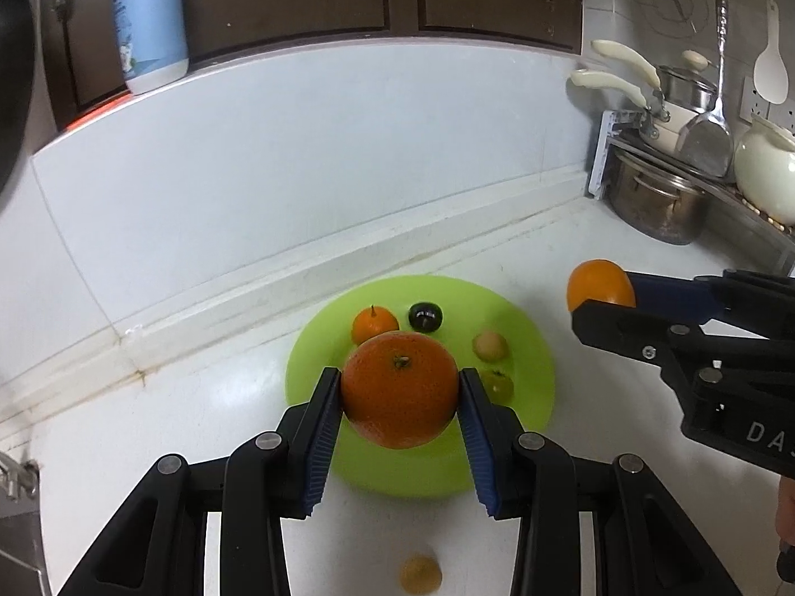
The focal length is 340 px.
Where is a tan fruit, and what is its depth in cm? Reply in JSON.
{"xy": [490, 345], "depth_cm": 27.0}
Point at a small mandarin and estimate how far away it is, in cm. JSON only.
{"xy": [374, 323], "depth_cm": 28.0}
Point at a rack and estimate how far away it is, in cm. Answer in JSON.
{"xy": [601, 155], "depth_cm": 46.3}
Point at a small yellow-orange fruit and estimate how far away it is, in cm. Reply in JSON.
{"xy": [420, 573], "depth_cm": 14.4}
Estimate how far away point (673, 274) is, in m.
0.36
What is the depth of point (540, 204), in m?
0.48
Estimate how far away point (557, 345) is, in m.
0.29
